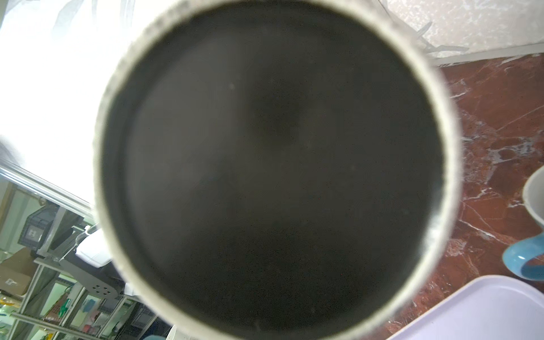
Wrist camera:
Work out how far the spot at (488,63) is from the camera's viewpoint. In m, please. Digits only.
0.386
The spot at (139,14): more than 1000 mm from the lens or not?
Nope
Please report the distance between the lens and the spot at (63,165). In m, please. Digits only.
0.630
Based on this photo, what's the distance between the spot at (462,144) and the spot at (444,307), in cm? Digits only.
26.3
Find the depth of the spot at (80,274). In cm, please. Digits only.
33.7
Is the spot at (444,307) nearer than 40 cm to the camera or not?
Yep
